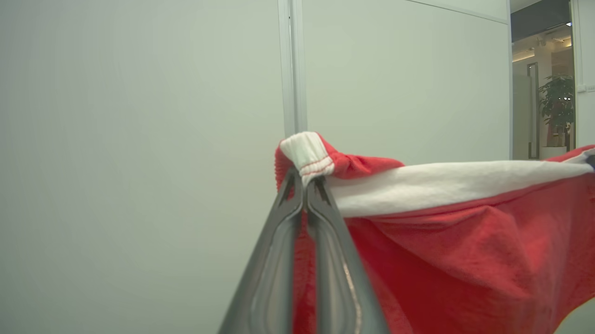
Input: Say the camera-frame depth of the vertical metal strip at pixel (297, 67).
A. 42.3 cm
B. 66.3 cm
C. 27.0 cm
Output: B
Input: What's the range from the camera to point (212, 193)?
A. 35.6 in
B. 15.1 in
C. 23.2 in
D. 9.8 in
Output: C
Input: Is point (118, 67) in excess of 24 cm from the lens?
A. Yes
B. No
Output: A
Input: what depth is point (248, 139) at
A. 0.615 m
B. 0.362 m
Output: A
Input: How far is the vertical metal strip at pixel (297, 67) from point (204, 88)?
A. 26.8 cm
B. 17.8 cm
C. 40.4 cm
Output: A
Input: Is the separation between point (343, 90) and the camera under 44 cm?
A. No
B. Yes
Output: A
